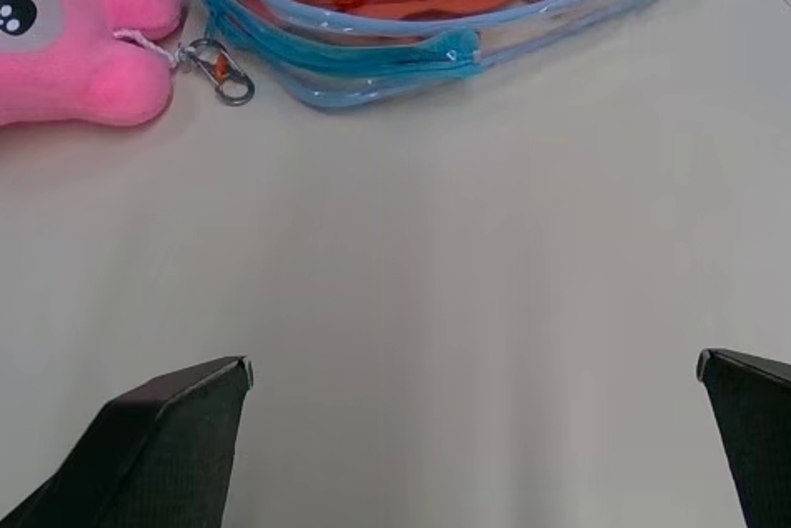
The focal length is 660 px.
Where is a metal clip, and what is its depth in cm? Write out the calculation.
Location: (203, 54)
Edge pixels: (189, 43), (250, 97)
Span in pixels = sqrt((250 - 189)^2 + (97 - 43)^2) = 81 px
True span ≈ 3.2 cm
Distance = focal length * true span / span in pixels = 660 * 3.2 / 81 = 26.1 cm
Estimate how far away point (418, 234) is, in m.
0.246
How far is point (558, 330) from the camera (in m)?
0.229
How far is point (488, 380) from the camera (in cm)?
22.1
